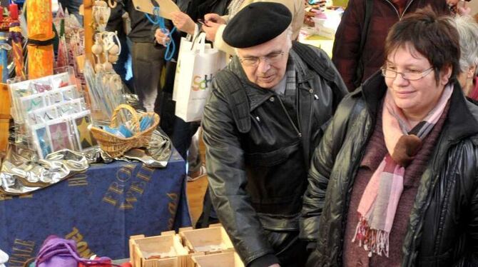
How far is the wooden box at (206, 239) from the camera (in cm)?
260.5
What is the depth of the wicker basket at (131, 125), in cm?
335.4
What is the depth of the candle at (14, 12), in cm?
431.2
